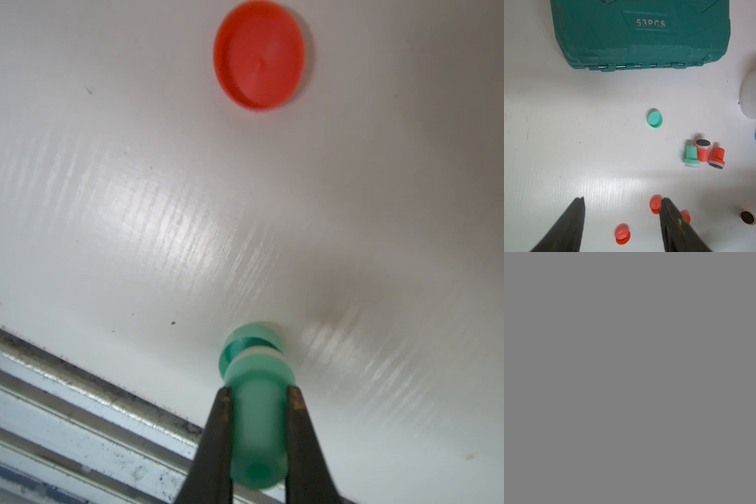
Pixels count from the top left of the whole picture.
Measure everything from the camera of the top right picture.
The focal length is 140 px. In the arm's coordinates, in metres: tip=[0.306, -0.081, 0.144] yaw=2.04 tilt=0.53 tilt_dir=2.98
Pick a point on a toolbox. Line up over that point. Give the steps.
Toolbox: at (640, 32)
Going straight down, the gripper lands at: (595, 156)
Gap right in the image ≈ 0.047 m
Gap up in the image ≈ 0.151 m
Image right, in the arm's axes = (cos(yaw), sin(yaw)) = (cos(2.04), sin(2.04)) = (-0.452, 0.892)
Image up, in the arm's axes = (-sin(yaw), cos(yaw)) = (-0.892, -0.452)
Move = gap right × image right + gap up × image up = 0.047 × (-0.452, 0.892) + 0.151 × (-0.892, -0.452) = (-0.156, -0.026) m
New position = tip + move = (0.306, -0.081) + (-0.156, -0.026) = (0.150, -0.107) m
Length of the move = √((-0.156)² + (-0.026)²) = 0.158 m
Lined up already (within 0.02 m)? 0.158 ≥ 0.02, so no
